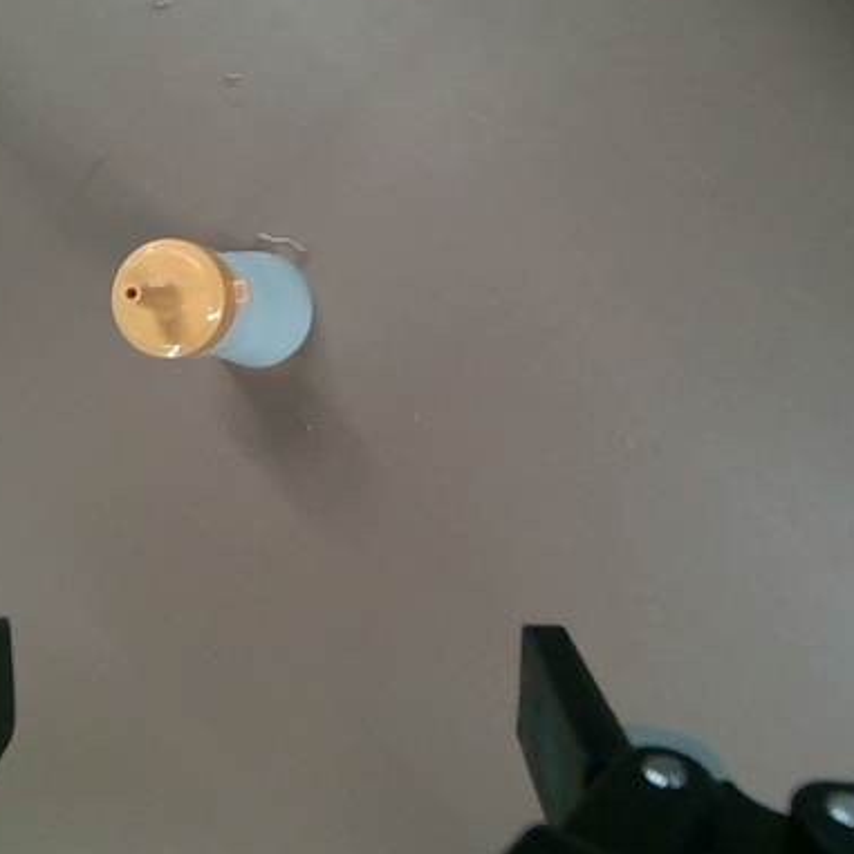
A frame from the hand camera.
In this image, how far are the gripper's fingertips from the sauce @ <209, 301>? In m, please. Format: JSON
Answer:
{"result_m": 0.226}
